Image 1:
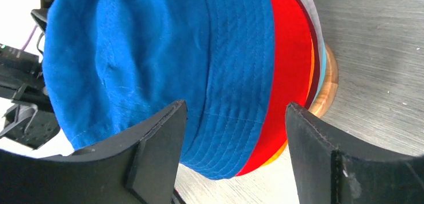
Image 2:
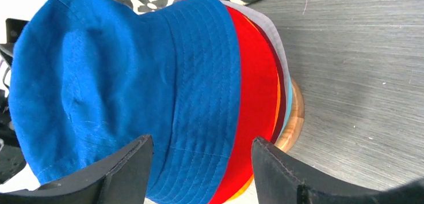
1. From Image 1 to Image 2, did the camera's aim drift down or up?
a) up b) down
a
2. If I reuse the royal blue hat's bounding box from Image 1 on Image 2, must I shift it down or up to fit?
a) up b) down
b
